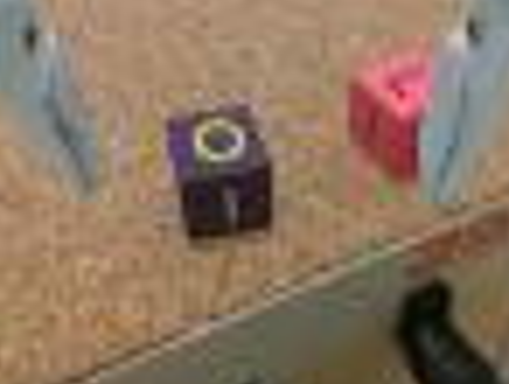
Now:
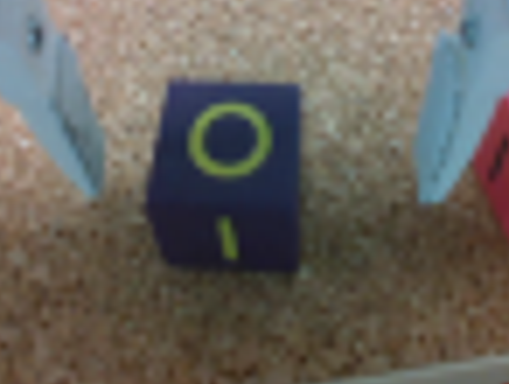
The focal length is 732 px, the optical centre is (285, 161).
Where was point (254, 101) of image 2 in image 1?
[226, 118]
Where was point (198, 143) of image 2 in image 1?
[200, 145]
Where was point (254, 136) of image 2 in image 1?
[234, 135]
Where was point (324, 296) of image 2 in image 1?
[294, 233]
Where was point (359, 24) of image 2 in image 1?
[258, 78]
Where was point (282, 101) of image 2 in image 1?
[243, 114]
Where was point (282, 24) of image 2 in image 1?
[208, 87]
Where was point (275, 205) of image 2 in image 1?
[261, 168]
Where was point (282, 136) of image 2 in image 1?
[251, 132]
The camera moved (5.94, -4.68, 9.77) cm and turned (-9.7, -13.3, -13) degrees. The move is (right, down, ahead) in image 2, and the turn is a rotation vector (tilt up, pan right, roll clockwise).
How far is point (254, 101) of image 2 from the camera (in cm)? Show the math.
Match in image 1: (226, 118)
Lens distortion: small
Corrected for the turn = (226, 118) rotated by (9.7, 13.3, 13) degrees = (423, -2)
Shift in x = 423 - 254 = 169 px
Pixels from centre = 423 - 285 = 138 px
Depth = (focal length * move right - pixels from centre * move ahead) / shift = (732 * 5.94 - 138 * 9.77) / 169 = (4348.08 - 1348.26) / 169 = 2999.82 / 169 = 17.8 cm
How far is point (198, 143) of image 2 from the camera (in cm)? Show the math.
Match in image 1: (200, 145)
Lens distortion: small
Corrected for the turn = (200, 145) rotated by (9.7, 13.3, 13) degrees = (390, 20)
Shift in x = 390 - 198 = 192 px
Pixels from centre = 390 - 285 = 105 px
Depth = (focal length * move right - pixels from centre * move ahead) / shift = (732 * 5.94 - 105 * 9.77) / 192 = (4348.08 - 1025.85) / 192 = 3322.23 / 192 = 17.3 cm
